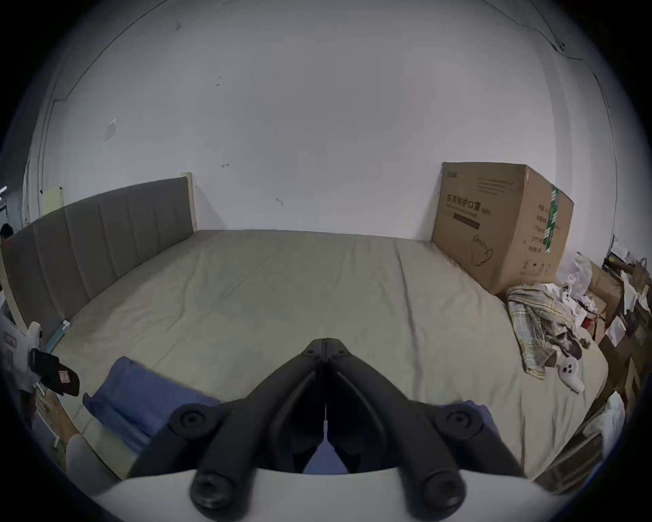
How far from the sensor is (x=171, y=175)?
3.009ft

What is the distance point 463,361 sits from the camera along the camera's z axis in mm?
310

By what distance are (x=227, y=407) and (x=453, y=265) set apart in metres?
0.95

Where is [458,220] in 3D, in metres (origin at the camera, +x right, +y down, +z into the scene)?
(0.664, -0.205, 0.806)

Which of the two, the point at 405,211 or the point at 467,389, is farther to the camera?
the point at 405,211

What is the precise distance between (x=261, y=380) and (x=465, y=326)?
49.9 centimetres

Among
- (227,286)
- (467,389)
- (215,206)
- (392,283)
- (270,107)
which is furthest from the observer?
(215,206)

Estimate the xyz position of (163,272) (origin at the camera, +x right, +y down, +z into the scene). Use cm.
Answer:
(-61.0, 4.3, 55.9)

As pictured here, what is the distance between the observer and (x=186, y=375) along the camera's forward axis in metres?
0.25

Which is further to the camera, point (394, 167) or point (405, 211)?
point (405, 211)

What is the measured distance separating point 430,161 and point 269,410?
1216 millimetres

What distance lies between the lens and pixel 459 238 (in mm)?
801

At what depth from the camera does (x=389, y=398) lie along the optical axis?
0.05 metres

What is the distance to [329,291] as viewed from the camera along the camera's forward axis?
54.0 cm

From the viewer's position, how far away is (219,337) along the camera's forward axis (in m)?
0.35

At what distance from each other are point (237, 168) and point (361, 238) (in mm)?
799

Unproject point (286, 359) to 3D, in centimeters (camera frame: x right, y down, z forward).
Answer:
(-7.3, 18.2, 32.3)

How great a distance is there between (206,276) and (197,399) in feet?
1.43

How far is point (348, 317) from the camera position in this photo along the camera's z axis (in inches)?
17.41

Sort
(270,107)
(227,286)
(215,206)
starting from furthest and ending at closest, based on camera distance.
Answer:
(215,206) > (270,107) > (227,286)

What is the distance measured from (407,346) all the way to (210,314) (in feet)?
1.51

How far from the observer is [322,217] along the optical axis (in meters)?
1.06

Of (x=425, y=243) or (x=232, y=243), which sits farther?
(x=425, y=243)
